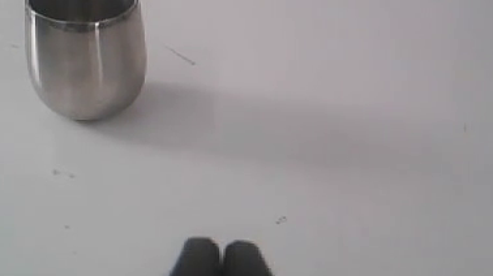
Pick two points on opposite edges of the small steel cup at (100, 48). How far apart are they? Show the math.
Physical size ≈ 7.1 cm
Opposite edges: (26, 48), (145, 48)
Size in pixels = 145 − 26 = 119 px
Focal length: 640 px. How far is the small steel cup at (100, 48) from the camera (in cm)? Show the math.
Depth = focal length × physical size / size in pixels = 640 × 7.1 / 119 = 38.2 cm
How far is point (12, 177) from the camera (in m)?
0.384
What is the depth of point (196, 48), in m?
0.498
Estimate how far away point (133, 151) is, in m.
0.404
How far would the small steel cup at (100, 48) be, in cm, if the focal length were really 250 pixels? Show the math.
Depth = focal length × physical size / size in pixels = 250 × 7.1 / 119 = 14.9 cm
